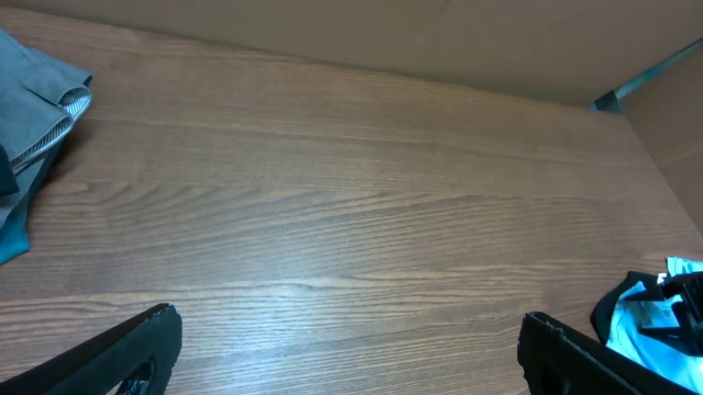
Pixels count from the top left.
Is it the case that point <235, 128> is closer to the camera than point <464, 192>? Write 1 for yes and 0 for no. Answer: 1
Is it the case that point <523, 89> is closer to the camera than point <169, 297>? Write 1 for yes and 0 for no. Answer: 0
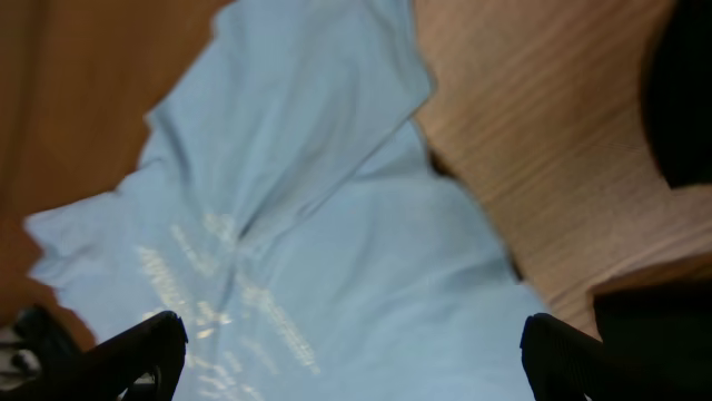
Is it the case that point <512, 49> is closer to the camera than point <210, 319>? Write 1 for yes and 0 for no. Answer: 1
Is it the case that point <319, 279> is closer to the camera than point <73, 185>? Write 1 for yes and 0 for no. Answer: 1
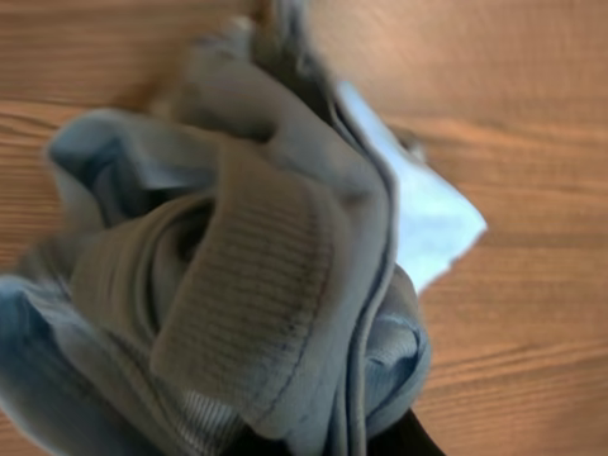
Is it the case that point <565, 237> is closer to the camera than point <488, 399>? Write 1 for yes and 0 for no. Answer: 1
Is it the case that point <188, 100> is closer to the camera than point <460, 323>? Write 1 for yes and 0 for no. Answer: 1
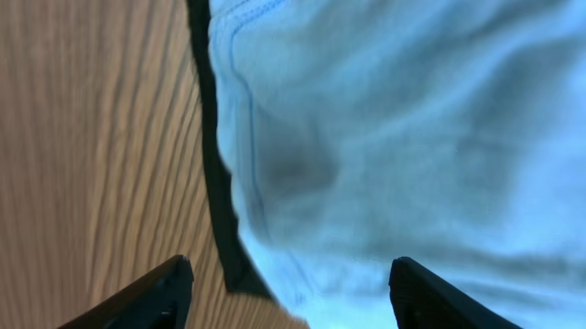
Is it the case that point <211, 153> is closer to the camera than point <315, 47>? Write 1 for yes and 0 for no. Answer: 0
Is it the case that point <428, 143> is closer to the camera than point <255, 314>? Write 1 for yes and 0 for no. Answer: 1
